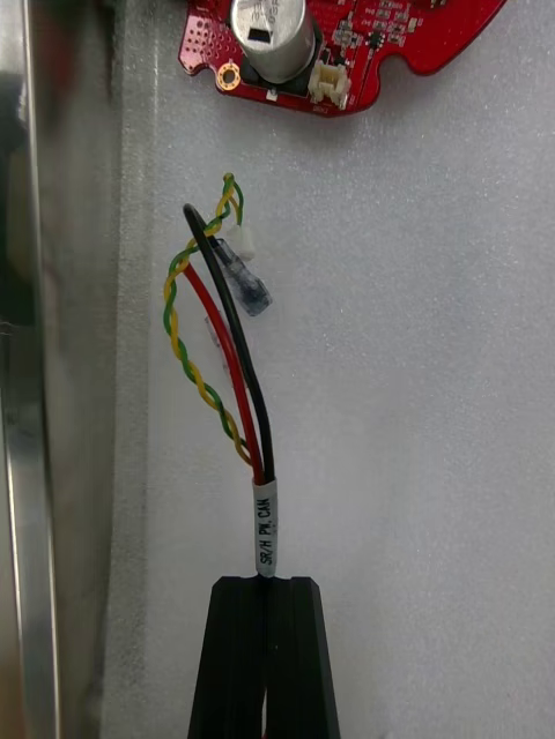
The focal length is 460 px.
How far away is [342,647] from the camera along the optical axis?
14.7 centimetres

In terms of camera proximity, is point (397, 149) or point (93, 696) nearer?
point (397, 149)

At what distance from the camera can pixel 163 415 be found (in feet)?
0.448

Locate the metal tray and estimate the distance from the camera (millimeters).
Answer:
(47, 346), 109 millimeters

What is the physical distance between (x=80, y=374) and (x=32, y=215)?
41 millimetres

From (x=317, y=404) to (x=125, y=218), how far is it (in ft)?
0.246

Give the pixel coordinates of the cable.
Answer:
(238, 380)

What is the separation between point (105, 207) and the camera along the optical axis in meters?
0.121

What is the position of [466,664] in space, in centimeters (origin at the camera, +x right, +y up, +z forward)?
(6.4, -9.5, 14.5)

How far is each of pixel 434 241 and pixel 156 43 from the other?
0.088 metres

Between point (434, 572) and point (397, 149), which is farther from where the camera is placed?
point (434, 572)

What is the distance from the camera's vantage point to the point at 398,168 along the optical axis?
0.386ft

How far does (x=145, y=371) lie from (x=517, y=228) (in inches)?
4.30

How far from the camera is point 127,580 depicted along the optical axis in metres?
0.147

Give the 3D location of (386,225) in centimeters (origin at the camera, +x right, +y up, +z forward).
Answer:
(3.2, 3.8, 12.1)

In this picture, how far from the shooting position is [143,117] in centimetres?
12.0

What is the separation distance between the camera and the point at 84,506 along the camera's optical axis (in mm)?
130

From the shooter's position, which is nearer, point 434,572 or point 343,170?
point 343,170

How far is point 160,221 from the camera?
0.411ft
